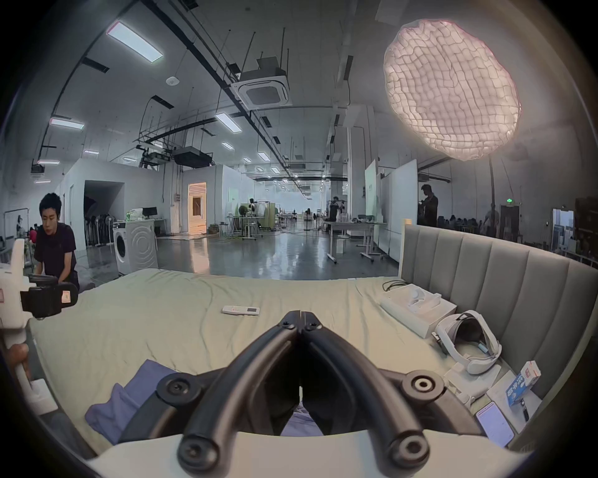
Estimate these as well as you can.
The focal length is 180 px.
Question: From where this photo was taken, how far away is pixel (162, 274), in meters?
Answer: About 1.011 meters.

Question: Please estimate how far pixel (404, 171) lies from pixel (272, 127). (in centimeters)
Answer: About 596.8 centimeters.

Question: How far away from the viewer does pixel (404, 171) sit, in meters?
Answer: About 2.585 meters.

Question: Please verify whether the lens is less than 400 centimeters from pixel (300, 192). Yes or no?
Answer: No.

